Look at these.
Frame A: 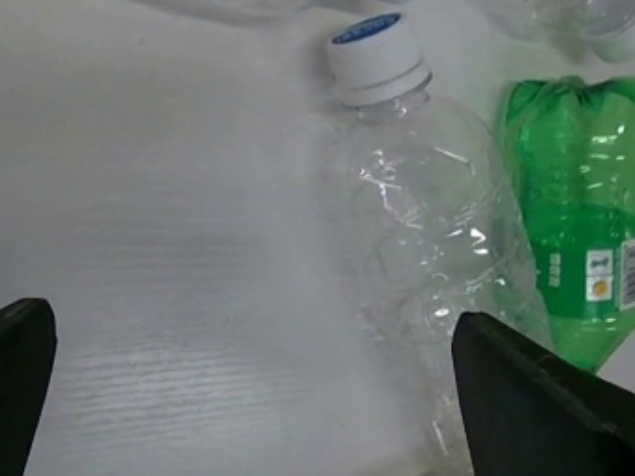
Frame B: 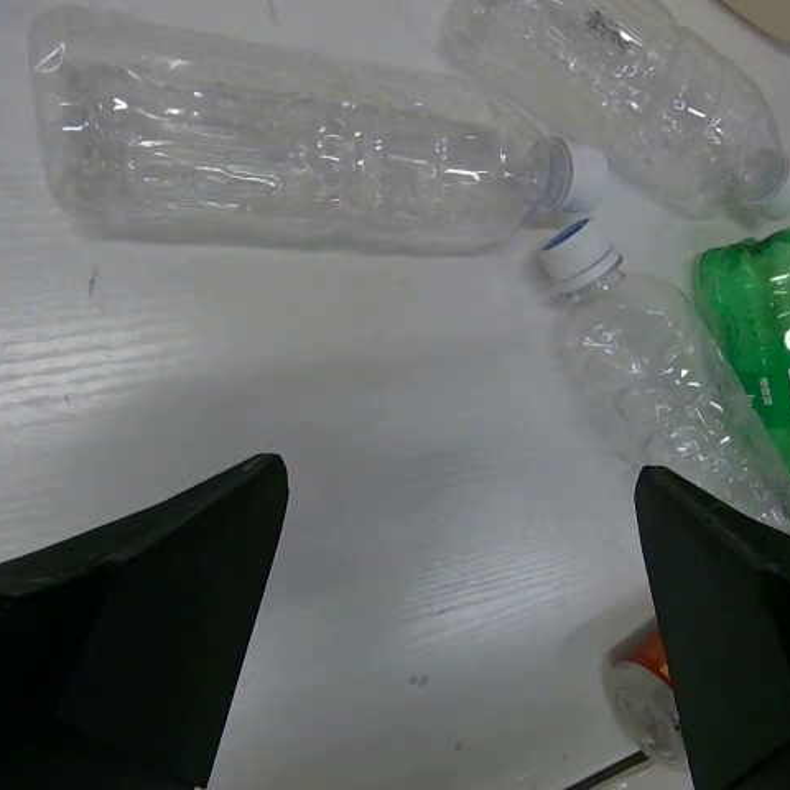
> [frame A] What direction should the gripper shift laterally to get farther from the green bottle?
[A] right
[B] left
[B]
